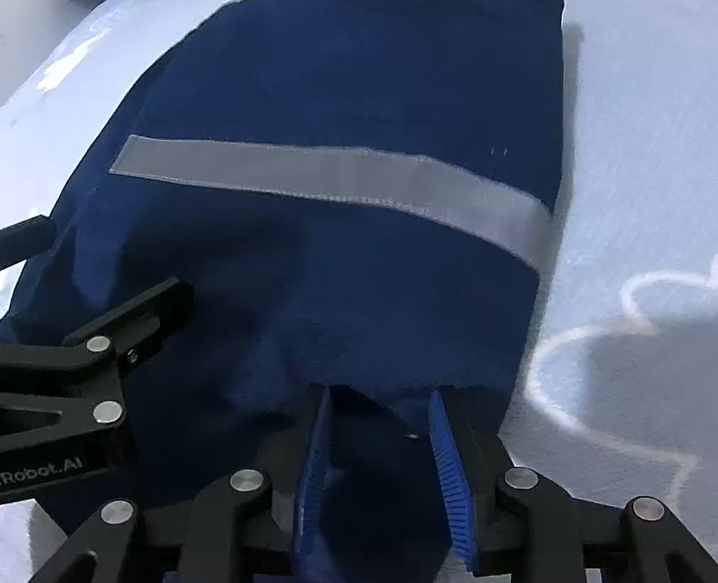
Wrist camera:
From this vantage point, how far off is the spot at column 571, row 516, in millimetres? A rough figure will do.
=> 65
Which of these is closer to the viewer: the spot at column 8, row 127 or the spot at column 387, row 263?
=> spot at column 387, row 263
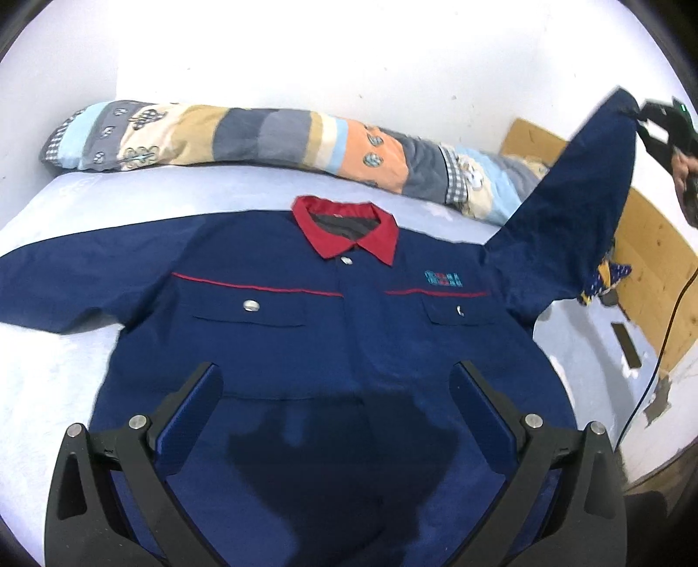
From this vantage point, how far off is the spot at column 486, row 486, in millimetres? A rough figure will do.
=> 179
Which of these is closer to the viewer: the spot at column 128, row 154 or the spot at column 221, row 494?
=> spot at column 221, row 494
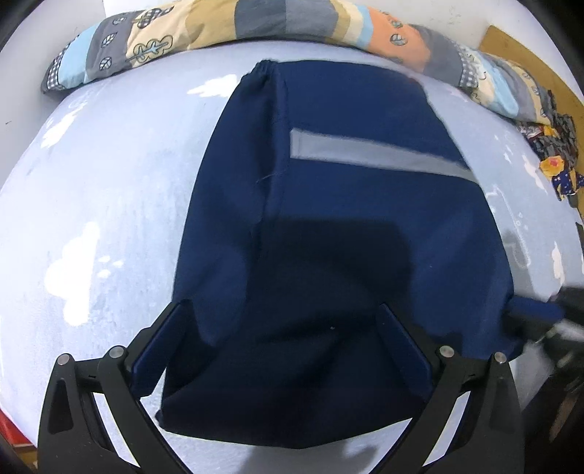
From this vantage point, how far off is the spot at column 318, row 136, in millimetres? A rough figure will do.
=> 144
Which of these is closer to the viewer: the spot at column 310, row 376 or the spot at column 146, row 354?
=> spot at column 146, row 354
